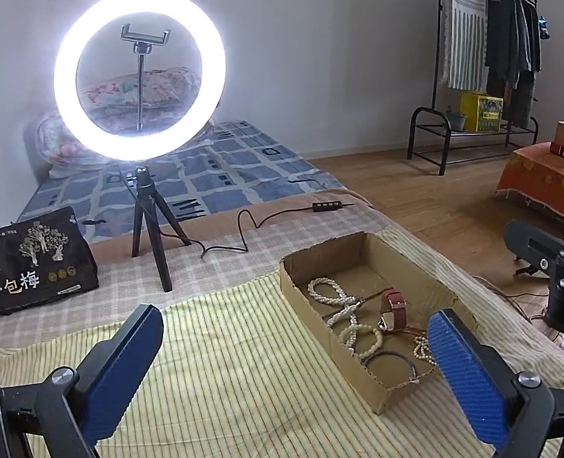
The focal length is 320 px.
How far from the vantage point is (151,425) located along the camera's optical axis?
0.30 m

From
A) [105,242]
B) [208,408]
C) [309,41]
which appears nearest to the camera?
[208,408]

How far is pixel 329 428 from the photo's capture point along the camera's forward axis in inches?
11.90

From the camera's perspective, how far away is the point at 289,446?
284 mm

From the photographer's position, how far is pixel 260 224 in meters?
0.68

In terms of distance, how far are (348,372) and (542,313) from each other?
0.90 meters

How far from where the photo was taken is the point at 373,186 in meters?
1.66

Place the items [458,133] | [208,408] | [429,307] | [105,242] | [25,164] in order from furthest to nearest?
[458,133] > [25,164] > [105,242] > [429,307] > [208,408]

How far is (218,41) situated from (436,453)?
1.930 ft

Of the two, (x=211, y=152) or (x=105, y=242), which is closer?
(x=105, y=242)

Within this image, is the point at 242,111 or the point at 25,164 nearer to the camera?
the point at 25,164

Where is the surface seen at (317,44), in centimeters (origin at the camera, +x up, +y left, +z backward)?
(107.3, -19.8, -164.9)

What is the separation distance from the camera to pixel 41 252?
43.4 cm

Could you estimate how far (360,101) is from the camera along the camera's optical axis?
1945 millimetres

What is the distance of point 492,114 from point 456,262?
4.981 ft

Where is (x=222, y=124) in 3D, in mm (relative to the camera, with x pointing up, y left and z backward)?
(543, 314, -1605)

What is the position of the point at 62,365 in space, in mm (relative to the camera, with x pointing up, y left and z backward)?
(-196, 313, -350)

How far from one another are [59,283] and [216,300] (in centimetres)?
28.6

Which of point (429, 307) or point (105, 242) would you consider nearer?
point (429, 307)

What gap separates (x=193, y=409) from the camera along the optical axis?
1.052 ft

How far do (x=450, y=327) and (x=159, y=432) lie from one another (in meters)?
0.34

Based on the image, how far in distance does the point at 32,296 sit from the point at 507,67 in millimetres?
2604

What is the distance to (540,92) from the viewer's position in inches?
79.91
